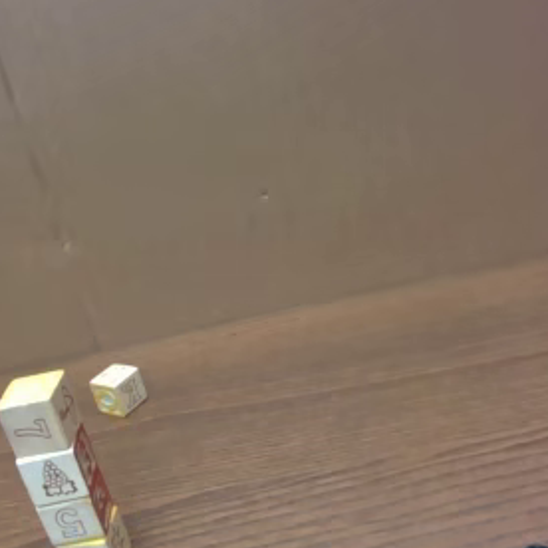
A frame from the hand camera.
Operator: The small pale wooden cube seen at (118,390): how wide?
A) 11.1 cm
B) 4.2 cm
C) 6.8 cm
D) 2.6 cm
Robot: B
